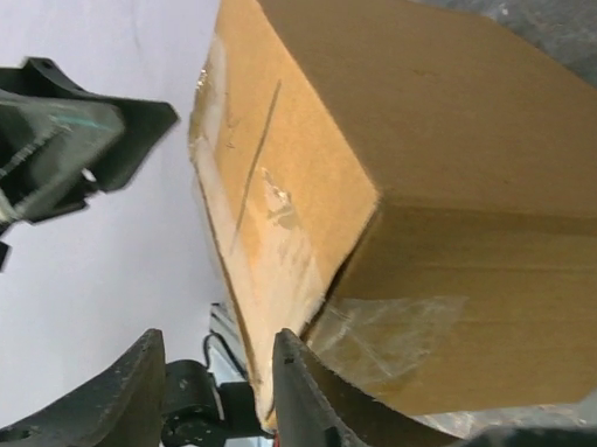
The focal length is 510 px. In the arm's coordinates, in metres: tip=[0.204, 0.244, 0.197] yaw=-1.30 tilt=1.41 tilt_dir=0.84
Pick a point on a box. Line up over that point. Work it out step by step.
Box: pixel (465, 224)
Spot straight below the gripper: (412, 337)
Error right in the picture ≈ 0.040 m
Error up in the picture ≈ 0.029 m
Picture right, in the arm's axes = (cos(yaw), sin(yaw)) = (cos(-1.30), sin(-1.30)) = (0.267, -0.964)
Picture up, in the arm's axes = (-sin(yaw), cos(yaw)) = (0.964, 0.267)
Move = error right × picture right + error up × picture up = 0.040 × (0.267, -0.964) + 0.029 × (0.964, 0.267) = (0.039, -0.031) m
Target = tip + move = (0.204, 0.244) + (0.039, -0.031) = (0.243, 0.213) m
Length of the move = √(0.039² + (-0.031)²) = 0.050 m
Lined up to begin with (within 0.02 m)? 0.050 ≥ 0.02, so no
